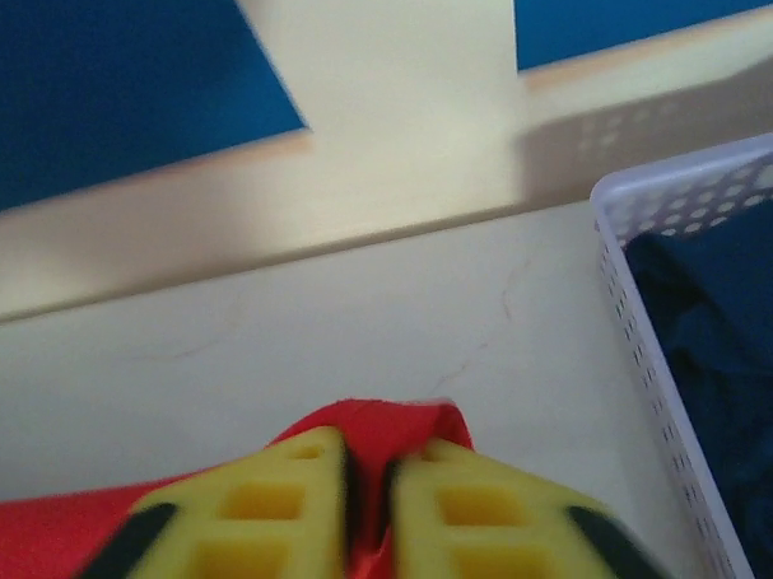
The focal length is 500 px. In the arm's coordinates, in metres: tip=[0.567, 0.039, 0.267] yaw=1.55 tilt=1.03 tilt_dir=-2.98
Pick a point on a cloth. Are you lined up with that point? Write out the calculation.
Cloth: at (703, 283)
Going straight down, the gripper lands at: (370, 452)
Offset right in the image ~ 0.132 m
Offset up in the image ~ 0.112 m
Image right, in the arm's axes = (cos(yaw), sin(yaw)) = (cos(1.55), sin(1.55)) = (0.021, 1.000)
Image up, in the arm's axes = (-sin(yaw), cos(yaw)) = (-1.000, 0.021)
Move = offset right * image right + offset up * image up = 0.132 * (0.021, 1.000) + 0.112 * (-1.000, 0.021) = (-0.109, 0.134) m
Goal = tip + move = (0.567, 0.039) + (-0.109, 0.134) = (0.458, 0.173) m
Distance to move = sqrt((-0.109)**2 + 0.134**2) = 0.173 m
Lined up (within 0.02 m)? 0.173 >= 0.02, so no
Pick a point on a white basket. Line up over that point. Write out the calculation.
White basket: at (680, 196)
Going straight down, the gripper lands at: (370, 452)
Offset right in the image ~ 0.129 m
Offset up in the image ~ 0.155 m
Image right, in the arm's axes = (cos(yaw), sin(yaw)) = (cos(1.55), sin(1.55)) = (0.021, 1.000)
Image up, in the arm's axes = (-sin(yaw), cos(yaw)) = (-1.000, 0.021)
Move = offset right * image right + offset up * image up = 0.129 * (0.021, 1.000) + 0.155 * (-1.000, 0.021) = (-0.152, 0.132) m
Goal = tip + move = (0.567, 0.039) + (-0.152, 0.132) = (0.415, 0.171) m
Distance to move = sqrt((-0.152)**2 + 0.132**2) = 0.201 m
Lined up to begin with (within 0.02 m)? 0.201 >= 0.02, so no
